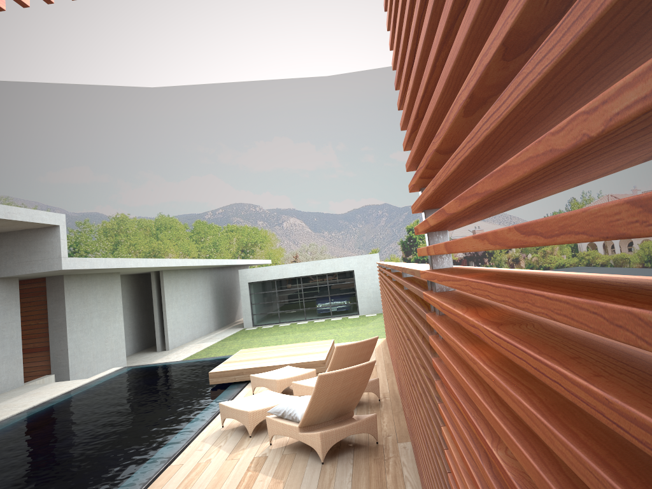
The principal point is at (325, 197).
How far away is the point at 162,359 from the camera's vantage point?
18.5 meters

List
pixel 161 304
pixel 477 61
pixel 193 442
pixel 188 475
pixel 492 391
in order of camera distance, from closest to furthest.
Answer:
pixel 477 61 → pixel 492 391 → pixel 188 475 → pixel 193 442 → pixel 161 304

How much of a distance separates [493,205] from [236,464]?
5181 millimetres

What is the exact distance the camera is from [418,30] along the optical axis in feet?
4.95

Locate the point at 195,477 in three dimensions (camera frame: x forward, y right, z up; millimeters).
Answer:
(5236, -1212, -2605)

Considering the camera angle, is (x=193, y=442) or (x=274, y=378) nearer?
(x=193, y=442)

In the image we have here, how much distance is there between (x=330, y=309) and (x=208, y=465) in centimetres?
2141

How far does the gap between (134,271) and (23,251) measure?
7.13m

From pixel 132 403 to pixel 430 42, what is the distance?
9043 millimetres

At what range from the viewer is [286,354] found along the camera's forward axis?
10.6 meters

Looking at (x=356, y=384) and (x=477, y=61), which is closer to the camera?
(x=477, y=61)

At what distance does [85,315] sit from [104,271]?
4.10 ft

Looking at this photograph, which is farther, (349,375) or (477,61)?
(349,375)

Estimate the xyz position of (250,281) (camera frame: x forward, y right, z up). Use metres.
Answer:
(27.02, -3.62, -4.06)

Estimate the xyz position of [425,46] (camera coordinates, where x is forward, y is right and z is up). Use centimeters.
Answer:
(139, 25, 37)

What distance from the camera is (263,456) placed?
5590 millimetres

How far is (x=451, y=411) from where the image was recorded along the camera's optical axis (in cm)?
176

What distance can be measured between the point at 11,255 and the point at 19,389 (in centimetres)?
279

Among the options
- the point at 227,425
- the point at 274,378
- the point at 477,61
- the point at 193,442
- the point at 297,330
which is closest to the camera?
the point at 477,61

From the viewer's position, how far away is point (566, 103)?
0.70 metres

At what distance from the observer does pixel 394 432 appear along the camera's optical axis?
586 cm

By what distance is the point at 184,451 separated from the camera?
6065mm

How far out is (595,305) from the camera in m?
0.51
